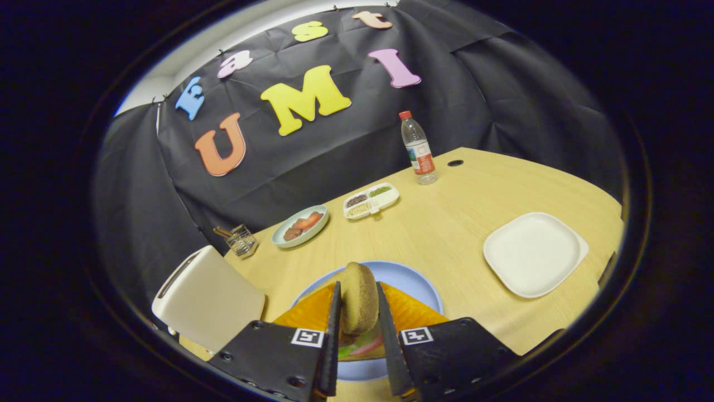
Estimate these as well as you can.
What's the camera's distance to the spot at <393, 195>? Approximately 0.492m.
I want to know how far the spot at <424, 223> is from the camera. Approximately 0.346m.
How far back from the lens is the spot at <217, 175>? Approximately 0.675m.
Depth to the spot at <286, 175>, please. Approximately 0.755m.
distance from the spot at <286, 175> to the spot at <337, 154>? Approximately 0.256m.
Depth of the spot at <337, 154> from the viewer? Approximately 0.754m.
